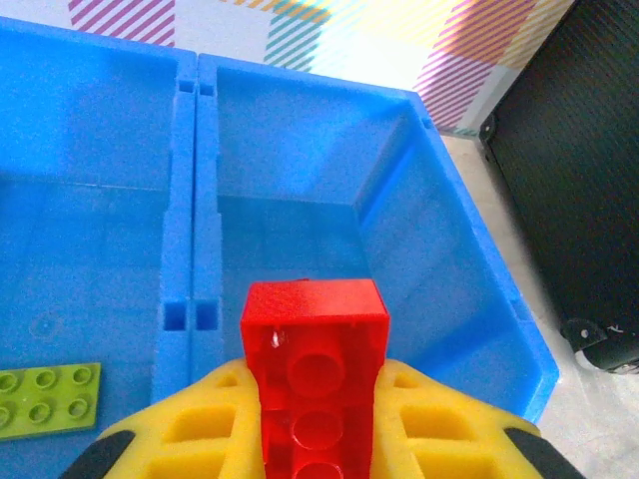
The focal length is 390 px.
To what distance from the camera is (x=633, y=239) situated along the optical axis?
0.279 metres

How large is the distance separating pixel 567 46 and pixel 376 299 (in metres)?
0.418

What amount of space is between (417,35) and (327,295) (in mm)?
399

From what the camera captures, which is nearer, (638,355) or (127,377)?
(127,377)

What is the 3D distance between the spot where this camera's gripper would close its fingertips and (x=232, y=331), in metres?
0.167

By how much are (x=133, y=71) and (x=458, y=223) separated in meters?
0.203

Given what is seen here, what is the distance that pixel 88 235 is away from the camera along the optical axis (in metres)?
0.262

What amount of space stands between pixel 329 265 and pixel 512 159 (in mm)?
251

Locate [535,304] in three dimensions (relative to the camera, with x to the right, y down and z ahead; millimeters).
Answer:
(197, 57, 346)

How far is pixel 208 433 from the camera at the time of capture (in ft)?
0.214

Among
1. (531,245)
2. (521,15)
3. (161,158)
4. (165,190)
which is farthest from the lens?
(521,15)

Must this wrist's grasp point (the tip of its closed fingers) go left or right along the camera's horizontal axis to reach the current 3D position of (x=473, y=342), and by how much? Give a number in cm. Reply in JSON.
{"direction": "right", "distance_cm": 8.2}

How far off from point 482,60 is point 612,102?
0.158 meters

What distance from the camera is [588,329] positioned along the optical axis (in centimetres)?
30.0

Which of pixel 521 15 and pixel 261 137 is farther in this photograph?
pixel 521 15

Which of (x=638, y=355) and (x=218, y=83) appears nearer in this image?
(x=218, y=83)

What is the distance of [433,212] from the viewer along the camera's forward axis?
9.53 inches

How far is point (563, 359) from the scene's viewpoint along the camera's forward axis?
31.8cm

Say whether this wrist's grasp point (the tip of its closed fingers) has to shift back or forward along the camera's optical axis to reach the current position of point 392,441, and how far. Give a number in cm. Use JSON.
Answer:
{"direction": "back", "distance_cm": 3.3}

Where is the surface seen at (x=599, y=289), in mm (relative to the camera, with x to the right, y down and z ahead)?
(219, 38, 298)

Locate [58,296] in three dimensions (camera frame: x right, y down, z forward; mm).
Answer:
(-153, 34, 233)

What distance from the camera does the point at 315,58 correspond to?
39.4cm

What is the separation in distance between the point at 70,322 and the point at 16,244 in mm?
66

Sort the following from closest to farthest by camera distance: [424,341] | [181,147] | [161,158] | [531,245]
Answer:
1. [181,147]
2. [424,341]
3. [161,158]
4. [531,245]

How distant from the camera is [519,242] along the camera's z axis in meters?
0.390

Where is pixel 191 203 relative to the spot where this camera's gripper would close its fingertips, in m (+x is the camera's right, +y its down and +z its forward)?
(-0.052, -0.051, 0.072)

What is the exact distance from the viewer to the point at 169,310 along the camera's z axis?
5.35 inches
